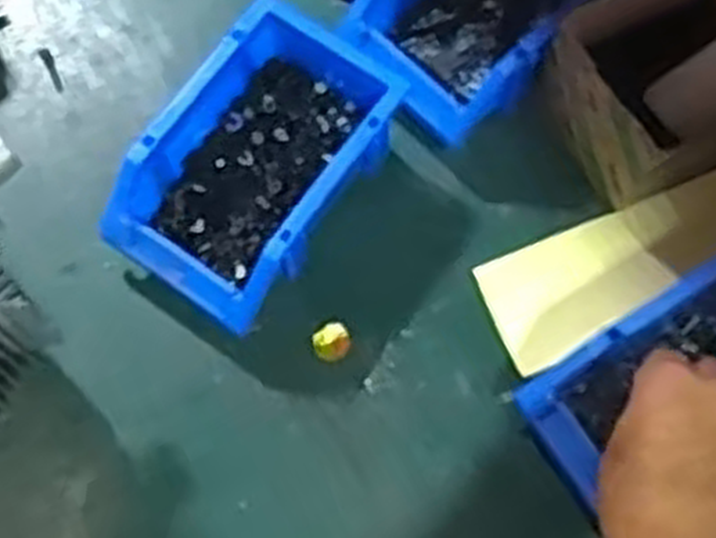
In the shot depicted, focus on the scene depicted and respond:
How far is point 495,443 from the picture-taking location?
2.165 ft

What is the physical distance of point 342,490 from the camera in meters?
0.651

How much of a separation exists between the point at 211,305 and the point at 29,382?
12.9 centimetres

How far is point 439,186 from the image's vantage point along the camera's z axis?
0.706 m

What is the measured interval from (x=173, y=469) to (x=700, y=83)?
0.401 metres

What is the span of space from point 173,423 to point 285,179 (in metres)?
0.171

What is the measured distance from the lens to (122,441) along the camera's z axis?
25.81 inches

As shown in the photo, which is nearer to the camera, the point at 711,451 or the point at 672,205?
the point at 711,451

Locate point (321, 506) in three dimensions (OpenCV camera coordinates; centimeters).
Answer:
(-2.2, 14.4, 64.7)

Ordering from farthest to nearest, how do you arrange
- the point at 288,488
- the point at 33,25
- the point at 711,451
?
the point at 33,25, the point at 288,488, the point at 711,451

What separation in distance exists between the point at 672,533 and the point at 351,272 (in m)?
0.278

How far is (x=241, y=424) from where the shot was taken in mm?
662

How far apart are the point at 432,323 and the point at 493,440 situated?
81mm

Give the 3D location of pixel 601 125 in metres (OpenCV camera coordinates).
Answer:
(0.152, -0.090, 0.670)

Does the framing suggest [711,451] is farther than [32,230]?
No

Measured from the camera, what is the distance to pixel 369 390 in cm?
67.0

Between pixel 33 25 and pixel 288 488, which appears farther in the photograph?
pixel 33 25

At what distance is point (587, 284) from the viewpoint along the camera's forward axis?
0.693 metres

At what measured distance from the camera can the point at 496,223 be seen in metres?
0.697

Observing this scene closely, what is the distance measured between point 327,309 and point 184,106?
15.8cm

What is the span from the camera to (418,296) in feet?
2.244

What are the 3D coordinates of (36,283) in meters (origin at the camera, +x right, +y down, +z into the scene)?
(-0.210, 0.010, 0.684)

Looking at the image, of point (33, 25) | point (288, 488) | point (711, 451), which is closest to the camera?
point (711, 451)
